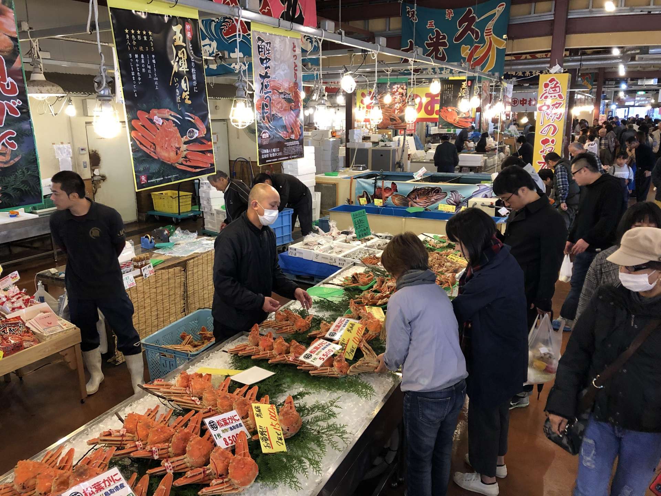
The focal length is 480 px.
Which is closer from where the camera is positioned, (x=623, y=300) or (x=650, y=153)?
(x=623, y=300)

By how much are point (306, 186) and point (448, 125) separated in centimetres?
416

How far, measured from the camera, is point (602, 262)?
9.71 feet

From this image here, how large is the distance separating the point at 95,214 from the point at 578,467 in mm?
3829

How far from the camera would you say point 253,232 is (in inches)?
133

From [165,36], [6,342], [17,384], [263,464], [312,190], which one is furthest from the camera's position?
[312,190]

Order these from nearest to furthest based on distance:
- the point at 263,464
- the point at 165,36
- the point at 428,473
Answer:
1. the point at 263,464
2. the point at 428,473
3. the point at 165,36

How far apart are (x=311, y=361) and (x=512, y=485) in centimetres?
172

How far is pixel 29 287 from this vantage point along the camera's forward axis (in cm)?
707

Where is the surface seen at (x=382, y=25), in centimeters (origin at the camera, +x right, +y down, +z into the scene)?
(118, -509, 1095)

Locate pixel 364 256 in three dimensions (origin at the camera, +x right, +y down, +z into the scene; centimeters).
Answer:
(38, 10, 541)

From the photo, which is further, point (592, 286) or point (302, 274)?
point (302, 274)

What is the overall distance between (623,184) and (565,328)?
5.80ft

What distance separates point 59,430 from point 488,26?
1010cm

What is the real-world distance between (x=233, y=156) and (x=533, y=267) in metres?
11.6

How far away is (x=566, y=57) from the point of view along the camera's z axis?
1359 cm

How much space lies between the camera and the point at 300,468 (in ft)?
6.78

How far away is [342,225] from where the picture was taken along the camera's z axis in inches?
302

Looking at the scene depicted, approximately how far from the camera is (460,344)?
2.71 metres

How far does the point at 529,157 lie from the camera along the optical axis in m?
11.4

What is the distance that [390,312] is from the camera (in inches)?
95.0

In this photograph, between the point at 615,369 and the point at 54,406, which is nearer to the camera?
the point at 615,369

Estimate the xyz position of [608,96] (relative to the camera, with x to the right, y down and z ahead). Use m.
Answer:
(19.39, -10.55, 33.38)
